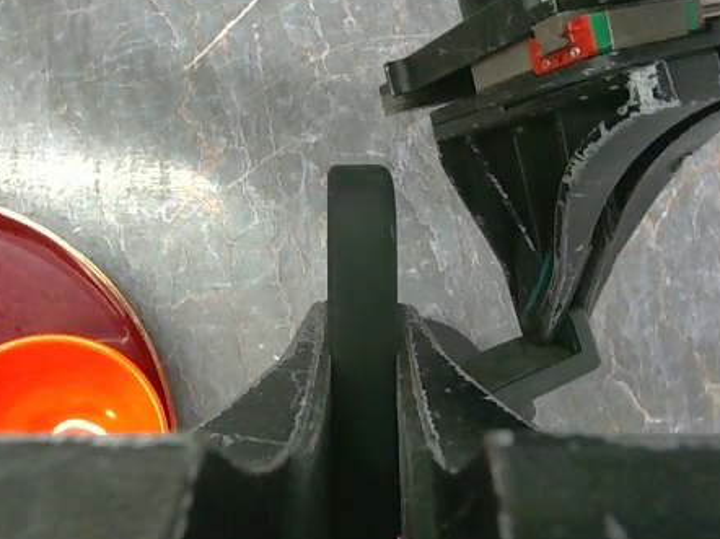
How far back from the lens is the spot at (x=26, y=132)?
378 millimetres.
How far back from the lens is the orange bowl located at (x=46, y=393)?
326 millimetres.
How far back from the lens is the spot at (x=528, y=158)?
184 millimetres.
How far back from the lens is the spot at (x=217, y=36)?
401 millimetres.
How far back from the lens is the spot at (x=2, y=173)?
373 millimetres.
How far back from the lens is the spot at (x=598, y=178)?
159 millimetres.
